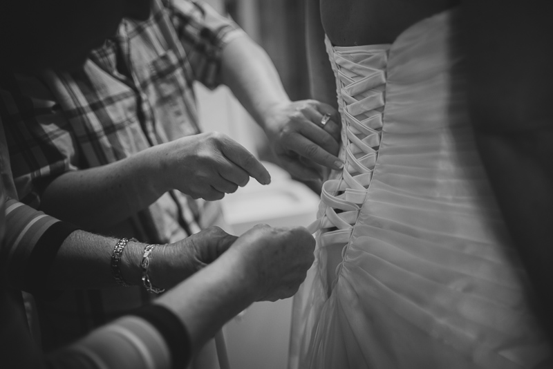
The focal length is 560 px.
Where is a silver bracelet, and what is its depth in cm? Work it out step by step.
Location: (145, 271)
Edge pixels: (145, 247), (151, 292)
Size in pixels = √((151 - 145)² + (292 - 247)²) = 45 px
Physical size ≈ 5.8 cm
Distance from the camera = focal length · physical size / size in pixels = 560 · 5.8 / 45 = 72.2 cm
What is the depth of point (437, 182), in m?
0.663
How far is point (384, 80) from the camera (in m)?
0.703
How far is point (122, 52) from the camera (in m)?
0.923
